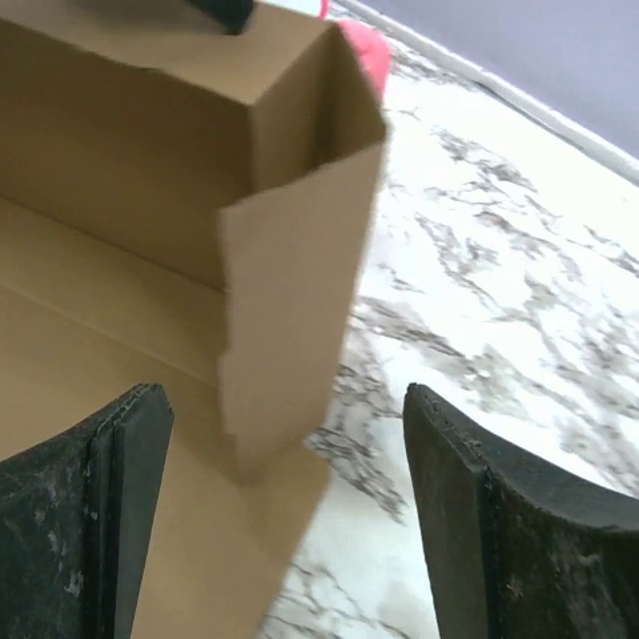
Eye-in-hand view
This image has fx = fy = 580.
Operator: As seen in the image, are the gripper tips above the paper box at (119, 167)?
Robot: No.
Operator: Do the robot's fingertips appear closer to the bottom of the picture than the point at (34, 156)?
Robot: Yes.
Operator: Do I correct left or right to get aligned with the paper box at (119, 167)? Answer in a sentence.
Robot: Pretty sure it's left.
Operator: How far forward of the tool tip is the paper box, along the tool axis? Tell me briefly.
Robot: Around 14.6 cm to go.
